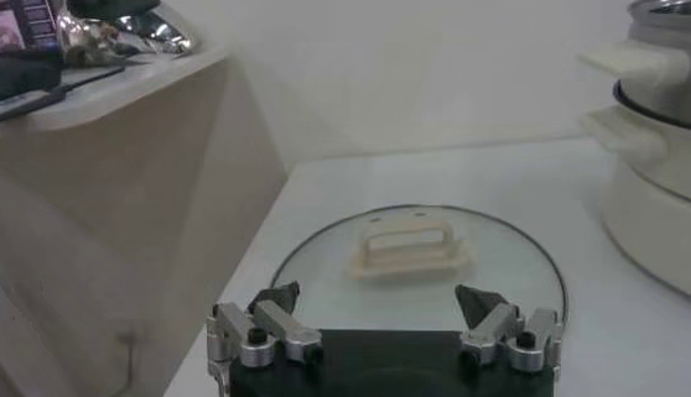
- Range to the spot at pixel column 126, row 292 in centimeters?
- From the lens, the spot at pixel column 126, row 292 is about 93.0 cm away.
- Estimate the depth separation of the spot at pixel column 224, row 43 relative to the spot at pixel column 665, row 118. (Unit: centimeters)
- Seen from the camera, the spot at pixel column 224, row 43 lies further off than the spot at pixel column 665, row 118 by about 34.0 cm.
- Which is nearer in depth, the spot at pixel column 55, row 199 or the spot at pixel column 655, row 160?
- Of the two, the spot at pixel column 55, row 199 and the spot at pixel column 655, row 160, the one nearest the camera is the spot at pixel column 655, row 160.
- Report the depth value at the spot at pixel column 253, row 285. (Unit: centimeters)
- The distance from the camera to the spot at pixel column 253, row 285 is 42.9 cm.
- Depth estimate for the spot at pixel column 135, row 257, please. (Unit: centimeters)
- The estimated depth of the spot at pixel column 135, row 257 from the camera is 87.3 cm.
